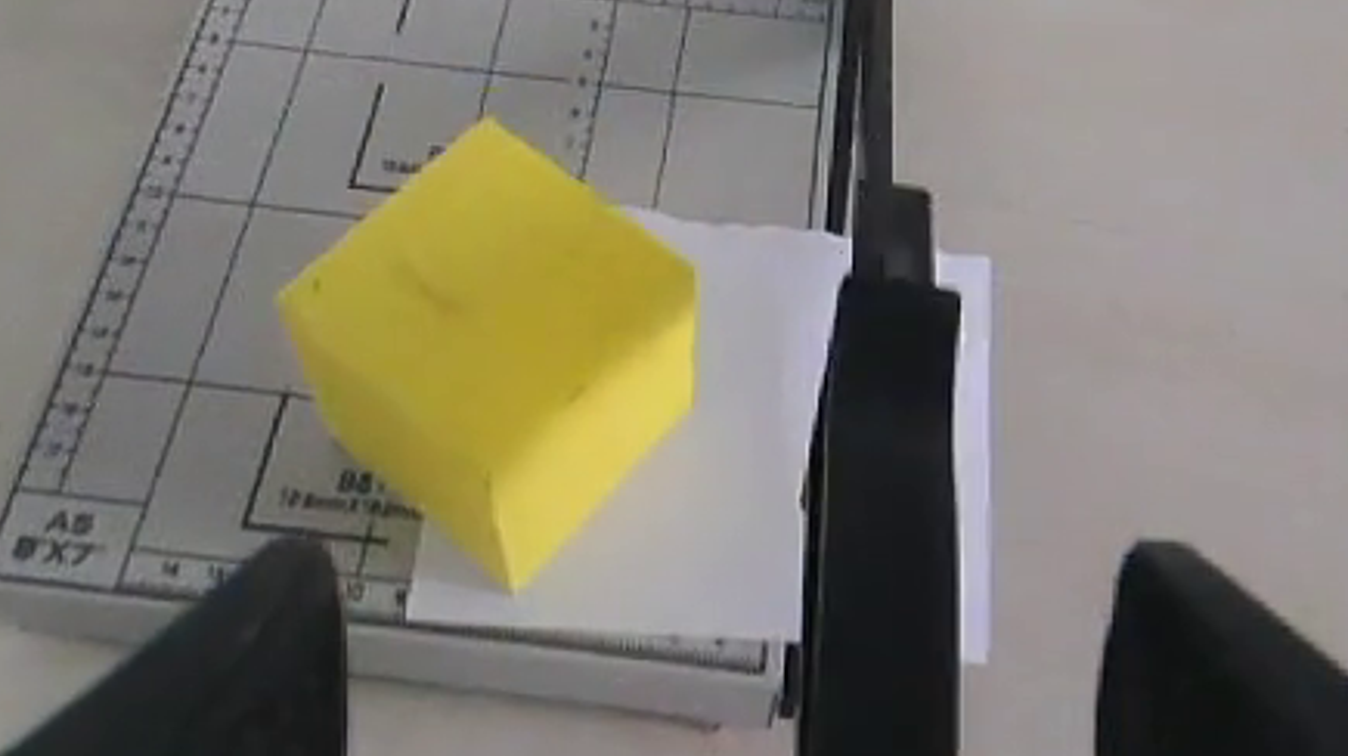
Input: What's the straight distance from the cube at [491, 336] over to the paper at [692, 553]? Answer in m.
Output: Around 0.074m
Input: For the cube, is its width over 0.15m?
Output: No
